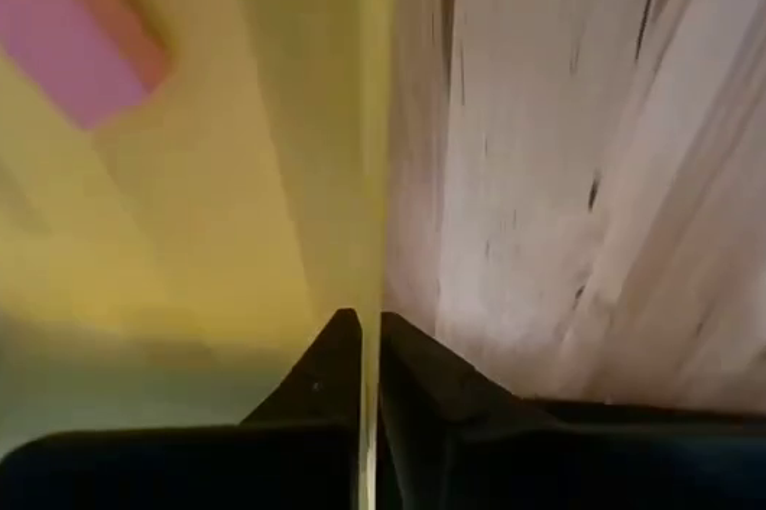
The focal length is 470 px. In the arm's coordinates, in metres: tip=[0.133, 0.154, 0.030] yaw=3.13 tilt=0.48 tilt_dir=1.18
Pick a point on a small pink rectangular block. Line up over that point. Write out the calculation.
Small pink rectangular block: at (64, 48)
Where the gripper would land: (399, 215)
Error right in the image ≈ -0.081 m
Error up in the image ≈ 0.047 m
Image right, in the arm's axes = (cos(yaw), sin(yaw)) = (cos(3.13), sin(3.13)) = (-1.000, 0.012)
Image up, in the arm's axes = (-sin(yaw), cos(yaw)) = (-0.012, -1.000)
Move = error right × image right + error up × image up = -0.081 × (-1.000, 0.012) + 0.047 × (-0.012, -1.000) = (0.080, -0.048) m
Goal = tip + move = (0.133, 0.154) + (0.080, -0.048) = (0.213, 0.106) m
Length of the move = √(0.080² + (-0.048)²) = 0.093 m
Lined up to begin with (within 0.02 m)? 0.093 ≥ 0.02, so no
